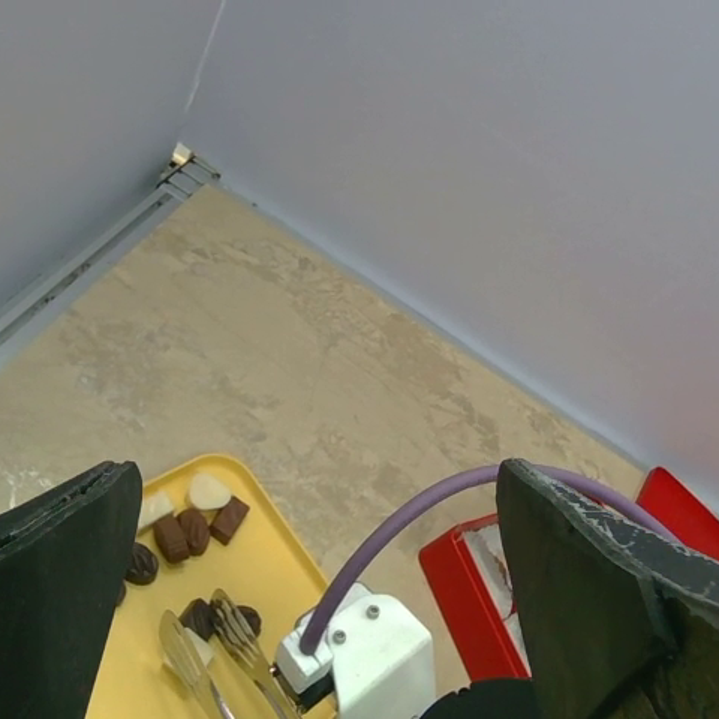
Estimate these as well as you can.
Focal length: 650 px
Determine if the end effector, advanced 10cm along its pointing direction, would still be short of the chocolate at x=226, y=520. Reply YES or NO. YES.
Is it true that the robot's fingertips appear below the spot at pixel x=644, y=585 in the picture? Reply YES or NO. NO.
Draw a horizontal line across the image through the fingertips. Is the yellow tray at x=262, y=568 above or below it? Below.
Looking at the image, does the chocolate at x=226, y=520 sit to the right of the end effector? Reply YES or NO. NO.
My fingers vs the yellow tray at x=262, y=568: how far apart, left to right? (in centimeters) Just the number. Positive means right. -6.1
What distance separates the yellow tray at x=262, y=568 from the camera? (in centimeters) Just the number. 51.0
